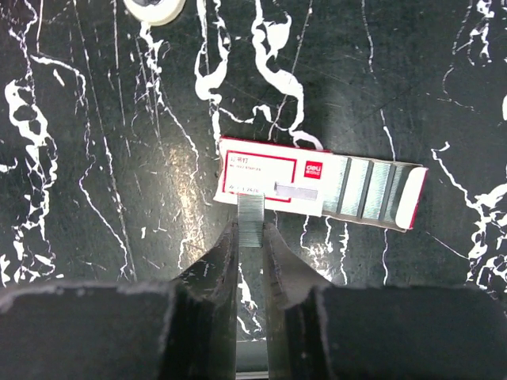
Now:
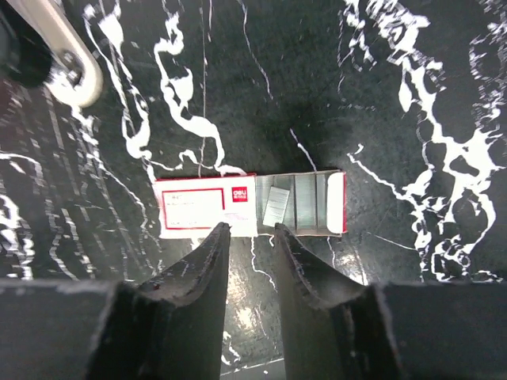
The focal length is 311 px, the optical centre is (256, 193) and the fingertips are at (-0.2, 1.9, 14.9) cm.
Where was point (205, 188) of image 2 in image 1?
[277, 156]
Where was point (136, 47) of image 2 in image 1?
out of view
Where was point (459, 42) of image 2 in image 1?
out of view
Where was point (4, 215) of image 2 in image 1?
[31, 129]
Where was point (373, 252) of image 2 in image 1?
[425, 253]
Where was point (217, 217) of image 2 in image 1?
[282, 189]
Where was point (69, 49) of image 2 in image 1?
out of view
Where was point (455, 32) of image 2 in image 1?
out of view
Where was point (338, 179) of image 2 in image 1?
[419, 175]
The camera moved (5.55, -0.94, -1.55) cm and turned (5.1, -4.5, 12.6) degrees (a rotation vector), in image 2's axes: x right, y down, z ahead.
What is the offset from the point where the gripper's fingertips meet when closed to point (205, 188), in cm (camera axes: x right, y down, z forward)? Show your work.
Same point in image 1: (277, 156)
Lens distortion: small
With the camera's turn undone = (277, 156) rotated by (-5.1, 4.5, -12.6) degrees = (296, 177)
Disparity in x = 296 - 205 = 91 px
Pixels from centre = 296 - 256 = 40 px
Depth = (focal length * move right - pixels from centre * move ahead) / disparity = (311 * 5.55 - 40 * (-1.55)) / 91 = (1726.05 - (-62)) / 91 = 1788.05 / 91 = 19.6 cm
Right of the camera = (x - centre x) * depth / focal length = (205 - 256) * 19.6 / 311 = -3.2 cm
Down from the camera = (y - centre y) * depth / focal length = (188 - 193) * 19.6 / 311 = -0.3 cm
From the fingertips = (right, down, depth) - fingertips = (-3.2, -0.3, 19.6) - (-0.2, 1.9, 14.9) = (-3.0, -2.2, 4.7) cm
Would the fingertips close on that exact spot? no
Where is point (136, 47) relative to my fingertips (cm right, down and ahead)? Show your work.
Same point in image 1: out of view, so can't triangulate
Depth by eye ≈ 20.3 cm
Right of the camera ≈ -7.9 cm
Down from the camera ≈ -9.7 cm
From the fingertips = (right, down, depth) - fingertips = (-7.9, -9.7, 20.3) - (-0.2, 1.9, 14.9) = (-7.7, -11.6, 5.4) cm
Would the fingertips close on that exact spot? no
